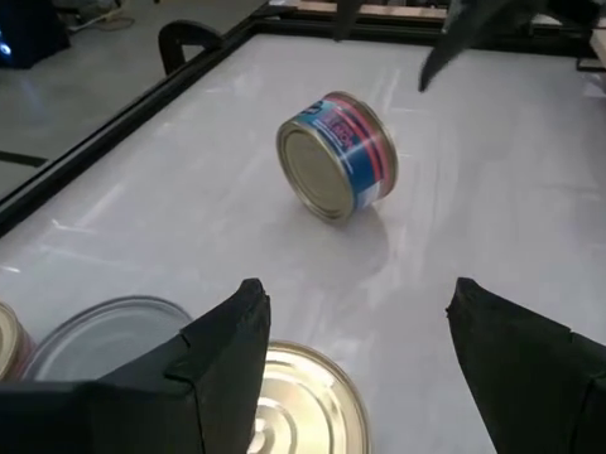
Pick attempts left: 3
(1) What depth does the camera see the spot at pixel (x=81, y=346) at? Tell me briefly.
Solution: 208 mm, roughly.
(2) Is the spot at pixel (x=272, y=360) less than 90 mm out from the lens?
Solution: no
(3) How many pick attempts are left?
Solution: 3 pick attempts
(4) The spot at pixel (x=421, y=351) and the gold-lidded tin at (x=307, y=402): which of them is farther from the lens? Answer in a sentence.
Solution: I'd go with the spot at pixel (x=421, y=351).
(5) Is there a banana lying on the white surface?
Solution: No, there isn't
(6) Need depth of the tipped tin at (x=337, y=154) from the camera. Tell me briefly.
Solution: 251 mm, roughly.
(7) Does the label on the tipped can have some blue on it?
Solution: Yes, the label on the tipped can is partly blue.
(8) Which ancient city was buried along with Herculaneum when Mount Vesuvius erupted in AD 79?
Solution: Pompeii was buried along with Herculaneum.
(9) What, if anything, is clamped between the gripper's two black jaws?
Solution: Nothing
